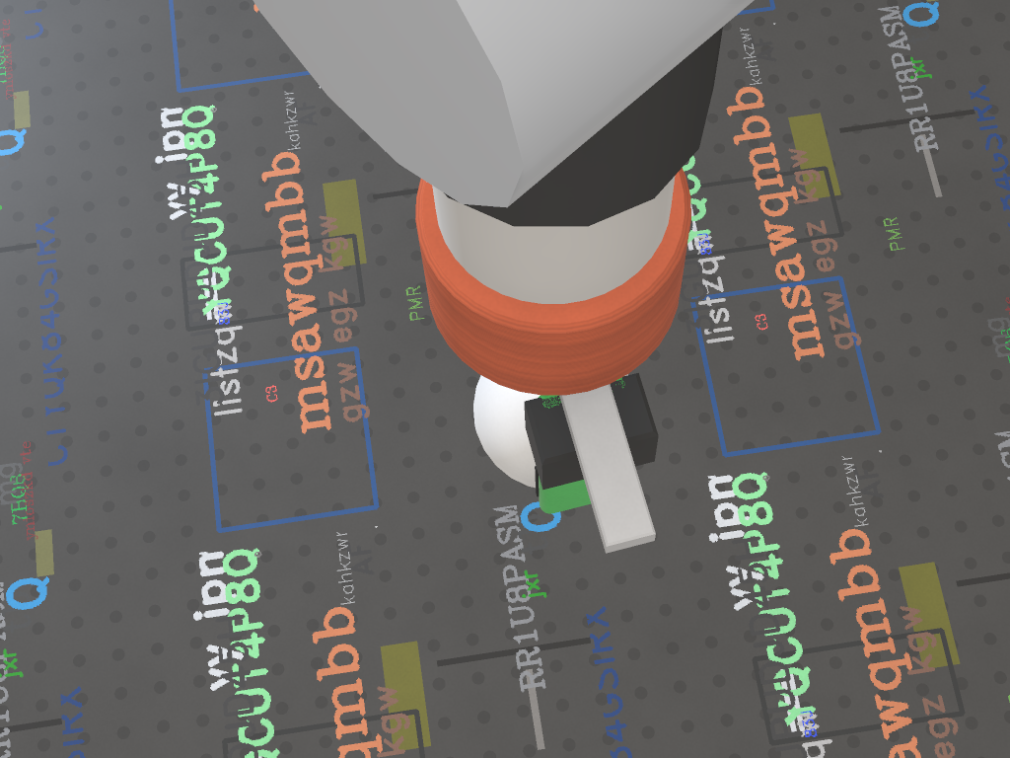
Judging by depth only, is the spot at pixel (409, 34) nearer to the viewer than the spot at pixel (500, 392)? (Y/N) Y
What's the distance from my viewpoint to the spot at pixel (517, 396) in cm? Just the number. 44.1
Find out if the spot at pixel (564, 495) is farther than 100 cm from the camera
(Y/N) N
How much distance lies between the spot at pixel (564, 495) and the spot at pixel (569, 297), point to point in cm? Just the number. 10.8
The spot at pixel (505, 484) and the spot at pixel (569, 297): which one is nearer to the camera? spot at pixel (569, 297)
